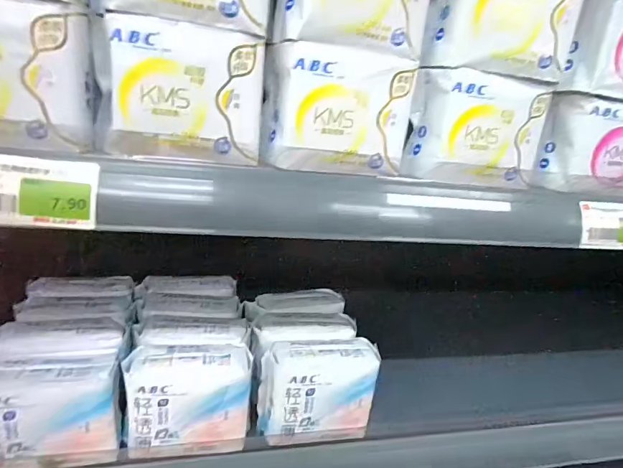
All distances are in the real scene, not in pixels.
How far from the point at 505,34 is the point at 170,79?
0.231 m

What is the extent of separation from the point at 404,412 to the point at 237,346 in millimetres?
631

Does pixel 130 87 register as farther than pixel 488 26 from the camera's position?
No

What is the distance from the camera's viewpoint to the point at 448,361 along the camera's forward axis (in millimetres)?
888

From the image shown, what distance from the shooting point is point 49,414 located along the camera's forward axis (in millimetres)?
301

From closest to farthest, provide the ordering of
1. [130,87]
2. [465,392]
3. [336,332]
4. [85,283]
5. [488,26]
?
[130,87]
[488,26]
[336,332]
[85,283]
[465,392]

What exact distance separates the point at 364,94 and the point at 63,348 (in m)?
0.312

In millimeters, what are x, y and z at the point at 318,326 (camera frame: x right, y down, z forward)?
(7, 94, 406)

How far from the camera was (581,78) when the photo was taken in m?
0.324

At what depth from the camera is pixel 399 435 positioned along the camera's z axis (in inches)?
33.22

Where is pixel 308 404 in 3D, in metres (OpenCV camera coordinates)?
(-0.002, 0.150, 0.353)

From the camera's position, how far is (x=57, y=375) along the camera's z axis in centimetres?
30.3

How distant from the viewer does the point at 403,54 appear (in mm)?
286

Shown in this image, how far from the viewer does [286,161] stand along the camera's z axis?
0.282m

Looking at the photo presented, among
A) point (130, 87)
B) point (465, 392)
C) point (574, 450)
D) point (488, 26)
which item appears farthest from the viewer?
point (465, 392)

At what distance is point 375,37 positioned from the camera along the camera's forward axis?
0.275m

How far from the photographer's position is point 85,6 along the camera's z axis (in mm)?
243

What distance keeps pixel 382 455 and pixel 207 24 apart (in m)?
0.858

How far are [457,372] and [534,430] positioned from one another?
0.551ft

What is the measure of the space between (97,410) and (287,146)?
25.0cm

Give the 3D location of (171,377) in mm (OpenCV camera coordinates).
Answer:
(-111, 114, 318)

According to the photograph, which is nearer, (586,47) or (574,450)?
(586,47)

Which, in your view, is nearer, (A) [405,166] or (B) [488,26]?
(B) [488,26]
